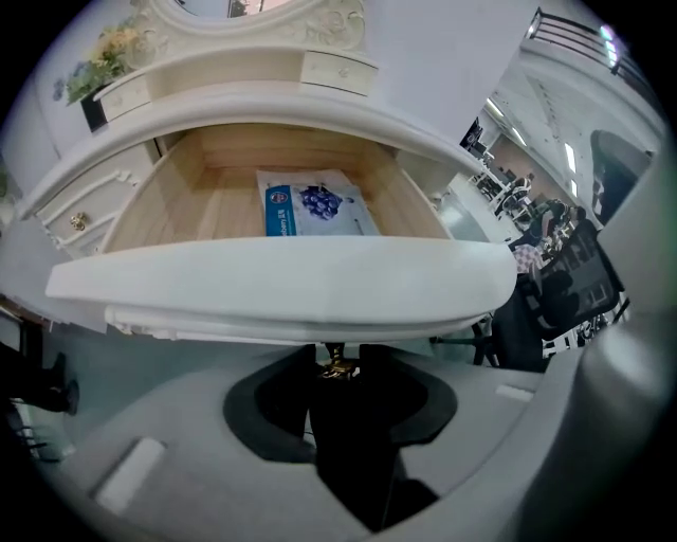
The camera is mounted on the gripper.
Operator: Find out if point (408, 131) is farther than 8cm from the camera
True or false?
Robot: True
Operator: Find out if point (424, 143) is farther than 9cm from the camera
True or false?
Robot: True
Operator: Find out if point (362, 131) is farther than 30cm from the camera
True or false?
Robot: False
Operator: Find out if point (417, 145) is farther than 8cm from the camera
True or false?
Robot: True
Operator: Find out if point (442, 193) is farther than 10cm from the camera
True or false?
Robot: True
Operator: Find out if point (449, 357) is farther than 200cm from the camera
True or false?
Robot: False
